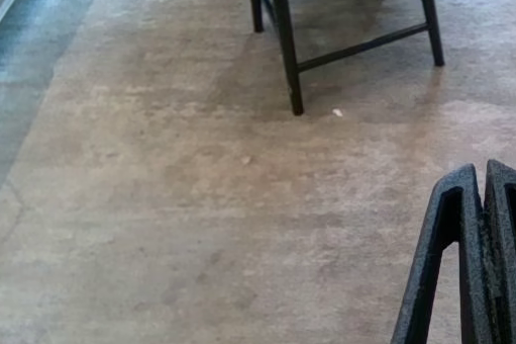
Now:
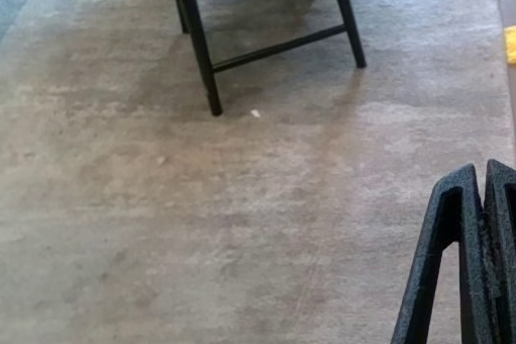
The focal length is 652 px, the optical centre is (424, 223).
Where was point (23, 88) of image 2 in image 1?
[99, 88]
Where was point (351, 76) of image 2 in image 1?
[430, 75]
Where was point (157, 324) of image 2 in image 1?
[260, 325]
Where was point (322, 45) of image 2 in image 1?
[399, 43]
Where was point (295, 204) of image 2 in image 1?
[387, 204]
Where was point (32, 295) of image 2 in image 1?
[131, 297]
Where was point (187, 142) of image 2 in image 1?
[271, 141]
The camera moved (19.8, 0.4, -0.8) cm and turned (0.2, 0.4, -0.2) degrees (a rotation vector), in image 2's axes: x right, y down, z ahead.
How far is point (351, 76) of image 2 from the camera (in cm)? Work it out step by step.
Match in image 1: (430, 75)
Lens distortion: small
Corrected for the turn = (430, 75) rotated by (-0.2, -0.4, 0.2) degrees = (426, 77)
Disparity in x = 426 - 351 = 75 px
Pixels from centre = 426 - 424 = 2 px
Depth = (focal length * move right - pixels from centre * move ahead) / disparity = (652 * 19.8 - 2 * (-0.8)) / 75 = (12909.6 - (-1.6)) / 75 = 12911.2 / 75 = 172.1 cm
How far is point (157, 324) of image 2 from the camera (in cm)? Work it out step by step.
Match in image 1: (260, 325)
Lens distortion: small
Corrected for the turn = (260, 325) rotated by (-0.2, -0.4, 0.2) degrees = (255, 327)
Disparity in x = 255 - 157 = 98 px
Pixels from centre = 255 - 424 = -169 px
Depth = (focal length * move right - pixels from centre * move ahead) / disparity = (652 * 19.8 - (-169) * (-0.8)) / 98 = (12909.6 - 135.2) / 98 = 12774.4 / 98 = 130.4 cm
